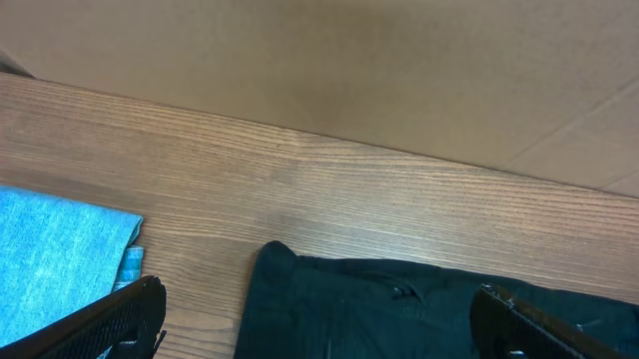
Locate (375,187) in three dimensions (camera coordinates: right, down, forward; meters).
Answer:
(0.074, 0.010, 0.435)

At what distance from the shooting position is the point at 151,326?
0.291 feet

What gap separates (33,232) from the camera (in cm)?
34.0

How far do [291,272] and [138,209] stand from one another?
20.6 cm

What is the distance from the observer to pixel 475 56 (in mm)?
290

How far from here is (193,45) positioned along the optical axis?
340mm

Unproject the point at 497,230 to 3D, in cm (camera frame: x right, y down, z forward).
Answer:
(23.3, 6.7, 42.5)

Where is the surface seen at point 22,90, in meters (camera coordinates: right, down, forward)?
(-0.419, -0.127, 0.452)

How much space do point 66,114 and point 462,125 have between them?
523 millimetres

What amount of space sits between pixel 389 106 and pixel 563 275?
0.312 metres

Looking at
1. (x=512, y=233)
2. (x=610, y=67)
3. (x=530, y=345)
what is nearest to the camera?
(x=530, y=345)

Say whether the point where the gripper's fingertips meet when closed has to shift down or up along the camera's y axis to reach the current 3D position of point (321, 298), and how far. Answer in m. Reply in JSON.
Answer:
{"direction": "down", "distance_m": 0.101}

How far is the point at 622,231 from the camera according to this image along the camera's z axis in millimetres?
437

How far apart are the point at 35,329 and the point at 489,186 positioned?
54.5 cm

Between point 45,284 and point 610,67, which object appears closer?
point 610,67

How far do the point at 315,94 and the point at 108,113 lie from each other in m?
0.298

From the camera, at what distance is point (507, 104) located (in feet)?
1.108

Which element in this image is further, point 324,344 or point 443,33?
point 324,344

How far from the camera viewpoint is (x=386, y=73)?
32.8 centimetres

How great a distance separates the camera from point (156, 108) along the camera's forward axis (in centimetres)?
45.6

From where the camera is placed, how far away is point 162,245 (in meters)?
0.387

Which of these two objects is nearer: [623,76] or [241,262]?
[623,76]

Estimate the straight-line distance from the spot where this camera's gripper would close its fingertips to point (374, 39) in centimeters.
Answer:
26.0

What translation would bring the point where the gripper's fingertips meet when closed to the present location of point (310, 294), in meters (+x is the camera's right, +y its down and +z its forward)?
(-0.011, 0.097, 0.276)

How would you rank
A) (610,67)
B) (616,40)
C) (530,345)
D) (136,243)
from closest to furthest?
(530,345)
(616,40)
(610,67)
(136,243)

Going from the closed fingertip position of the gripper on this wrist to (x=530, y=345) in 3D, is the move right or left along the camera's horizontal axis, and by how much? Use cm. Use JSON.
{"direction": "right", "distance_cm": 4.7}

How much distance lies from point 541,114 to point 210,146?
0.399 m
